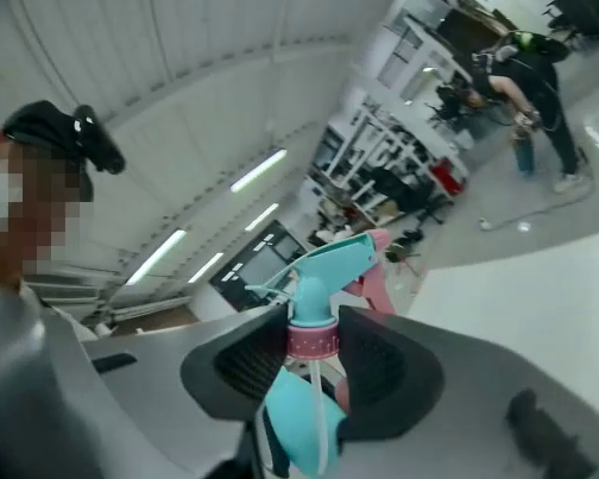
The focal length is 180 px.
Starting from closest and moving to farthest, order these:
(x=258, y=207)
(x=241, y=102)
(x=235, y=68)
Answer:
(x=235, y=68) < (x=241, y=102) < (x=258, y=207)

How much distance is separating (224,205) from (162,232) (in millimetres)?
1508

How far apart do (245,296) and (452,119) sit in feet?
29.176

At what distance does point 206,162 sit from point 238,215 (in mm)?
2790

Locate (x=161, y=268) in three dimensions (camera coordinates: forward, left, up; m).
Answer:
(3.666, 3.226, -0.721)

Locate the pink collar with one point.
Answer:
(311, 339)

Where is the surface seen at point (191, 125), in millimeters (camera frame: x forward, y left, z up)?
(1702, 1296, 1303)

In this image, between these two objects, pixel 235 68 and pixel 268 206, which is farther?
pixel 268 206

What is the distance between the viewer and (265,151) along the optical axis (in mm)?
3459

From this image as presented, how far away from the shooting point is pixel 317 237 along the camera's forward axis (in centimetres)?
479.6

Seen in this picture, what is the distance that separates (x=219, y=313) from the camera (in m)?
5.560

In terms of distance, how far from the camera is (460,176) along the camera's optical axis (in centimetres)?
208.7

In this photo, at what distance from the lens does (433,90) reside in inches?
176.58

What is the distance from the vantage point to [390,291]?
2.113 meters

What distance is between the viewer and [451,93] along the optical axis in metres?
3.173

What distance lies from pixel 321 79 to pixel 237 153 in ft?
6.978

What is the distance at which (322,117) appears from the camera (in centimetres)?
371.8

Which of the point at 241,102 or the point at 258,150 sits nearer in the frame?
the point at 241,102
